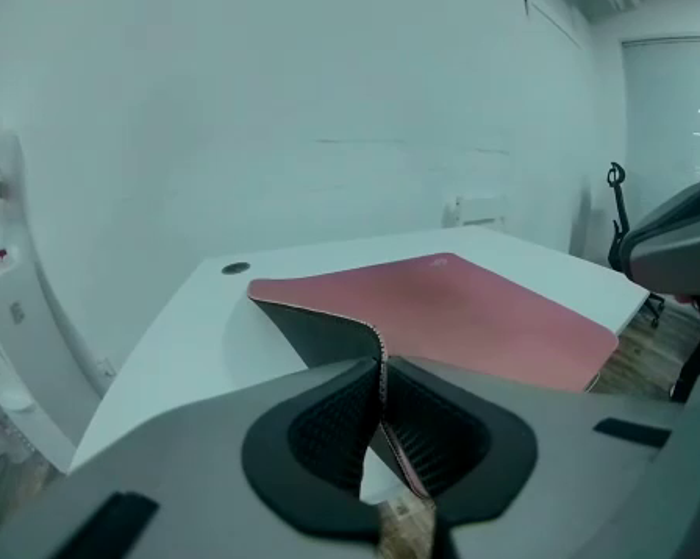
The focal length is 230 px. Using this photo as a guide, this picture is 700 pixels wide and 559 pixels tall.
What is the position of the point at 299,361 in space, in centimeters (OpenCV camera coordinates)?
(-5.8, 9.4, 26.7)

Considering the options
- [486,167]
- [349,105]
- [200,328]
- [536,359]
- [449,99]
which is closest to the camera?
[536,359]

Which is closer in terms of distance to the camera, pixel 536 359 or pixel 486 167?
pixel 536 359

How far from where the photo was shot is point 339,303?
0.375m

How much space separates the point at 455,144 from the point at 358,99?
0.466 m

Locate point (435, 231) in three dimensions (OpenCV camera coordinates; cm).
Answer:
(28.1, -15.4, 73.4)

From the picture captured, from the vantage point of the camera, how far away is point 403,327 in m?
0.306

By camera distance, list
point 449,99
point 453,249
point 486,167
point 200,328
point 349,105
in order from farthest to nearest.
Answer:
point 486,167, point 449,99, point 349,105, point 453,249, point 200,328

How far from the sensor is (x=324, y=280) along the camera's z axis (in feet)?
1.500

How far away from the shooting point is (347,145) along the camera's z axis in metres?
0.721

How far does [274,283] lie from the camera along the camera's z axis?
449mm

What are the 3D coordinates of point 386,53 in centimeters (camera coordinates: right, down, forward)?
(11.5, -81.1, 61.7)

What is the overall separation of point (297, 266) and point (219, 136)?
480mm

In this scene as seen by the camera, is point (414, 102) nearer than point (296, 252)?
No

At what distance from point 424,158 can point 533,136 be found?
0.848m

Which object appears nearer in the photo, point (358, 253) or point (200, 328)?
point (200, 328)

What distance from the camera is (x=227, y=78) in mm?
522

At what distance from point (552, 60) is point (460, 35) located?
93.8cm

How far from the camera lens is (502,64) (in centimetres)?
74.5

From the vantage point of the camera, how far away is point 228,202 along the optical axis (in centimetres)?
67.4

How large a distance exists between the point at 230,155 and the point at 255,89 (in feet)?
0.716

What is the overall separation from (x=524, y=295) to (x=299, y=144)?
0.731m

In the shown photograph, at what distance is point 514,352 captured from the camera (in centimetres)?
23.4
